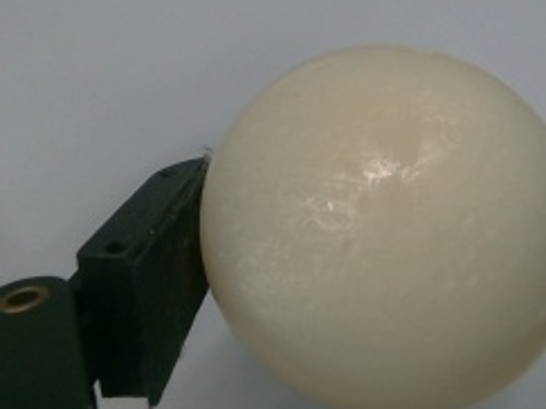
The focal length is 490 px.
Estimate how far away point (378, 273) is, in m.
0.07
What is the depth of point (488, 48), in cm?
19.4
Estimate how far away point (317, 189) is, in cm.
7.2
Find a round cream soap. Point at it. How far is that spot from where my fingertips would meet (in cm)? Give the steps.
Where the fingertips would meet: pixel (372, 192), depth ≈ 11.4 cm
Round cream soap: pixel (392, 212), depth ≈ 7.0 cm
Forward = object depth − fingertip depth = 7.0 − 11.4 = -4.4 cm
Right of the fingertips ≈ -0.1 cm
Down from the fingertips ≈ 0.0 cm
Straight-line distance = √(forward² + right² + down²) = √((-4.4)² + (-0.1)² + 0.0²) = 4.4 cm
